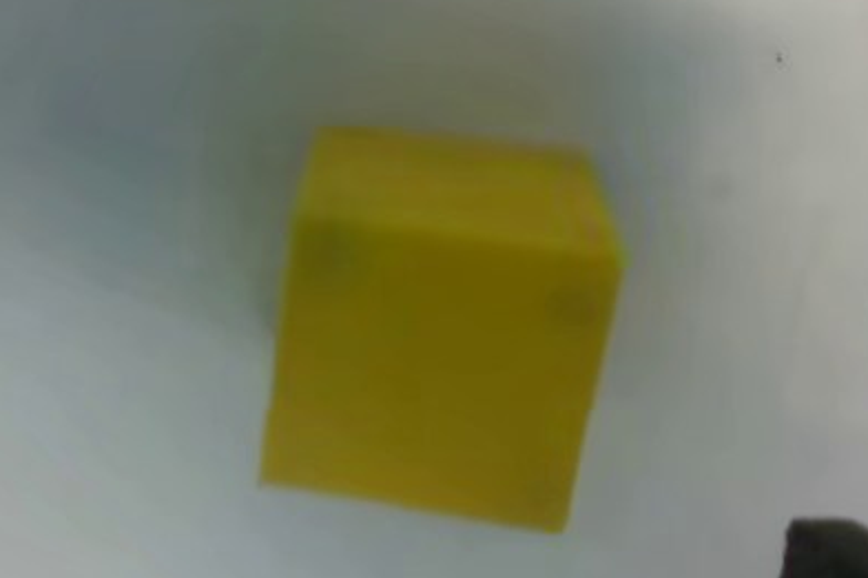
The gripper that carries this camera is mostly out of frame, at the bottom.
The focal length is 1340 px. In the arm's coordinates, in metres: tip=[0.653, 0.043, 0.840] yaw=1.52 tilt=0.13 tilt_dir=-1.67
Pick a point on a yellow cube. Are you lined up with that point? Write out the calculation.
Yellow cube: pixel (455, 264)
Where the gripper would land: (350, 325)
Gap right in the image ≈ 0.014 m
Gap up in the image ≈ 0.009 m
Image right, in the arm's axes = (cos(yaw), sin(yaw)) = (cos(1.52), sin(1.52)) = (0.051, 0.999)
Image up, in the arm's axes = (-sin(yaw), cos(yaw)) = (-0.999, 0.051)
Move = gap right × image right + gap up × image up = 0.014 × (0.051, 0.999) + 0.009 × (-0.999, 0.051) = (-0.008, 0.014) m
New position = tip + move = (0.653, 0.043) + (-0.008, 0.014) = (0.645, 0.057) m
Length of the move = √((-0.008)² + 0.014²) = 0.016 m
Lined up (within 0.02 m)? 0.016 < 0.02, so yes
